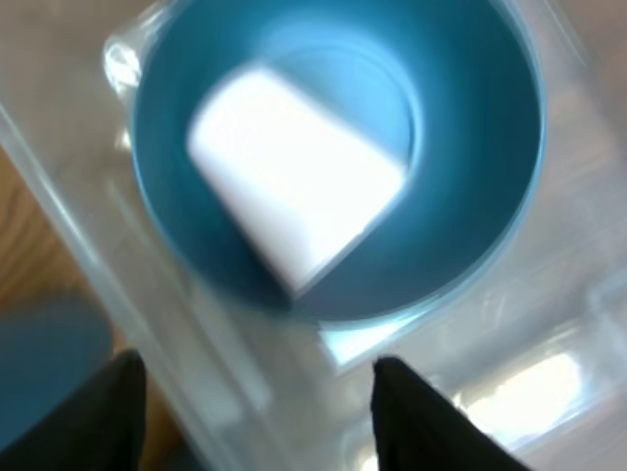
Prompt: If the image were cropped to keep only x >= width / 2, would the part of the container seen at (583, 350) be cut out?
Response: No.

Prompt: If a hook dragged the container seen at (583, 350) horizontally until it lined up with the picture's centre, would it move right or left?
Response: Left.

